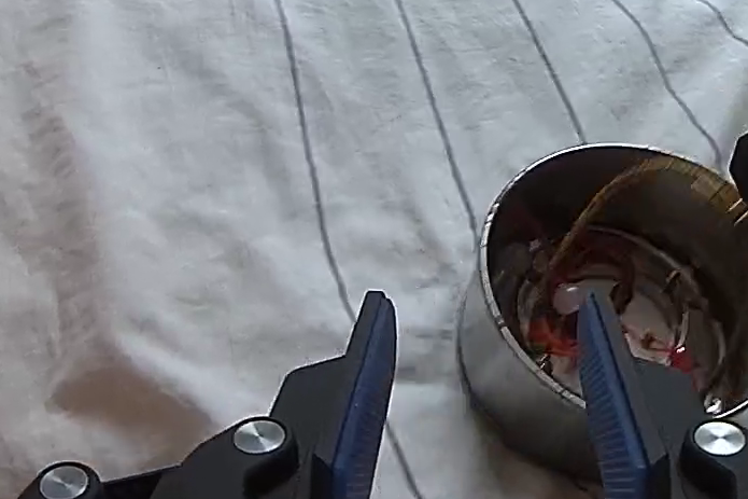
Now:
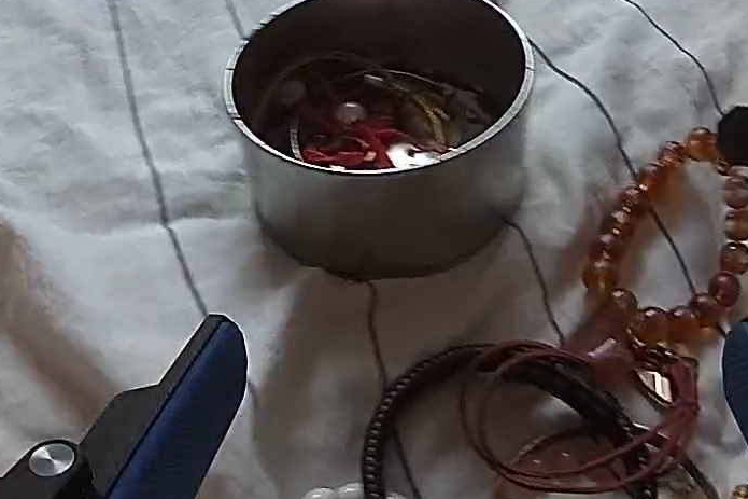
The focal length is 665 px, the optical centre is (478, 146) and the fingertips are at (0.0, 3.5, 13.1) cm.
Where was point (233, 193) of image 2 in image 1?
[439, 354]
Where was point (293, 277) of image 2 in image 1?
[522, 489]
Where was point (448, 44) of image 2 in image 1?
[690, 223]
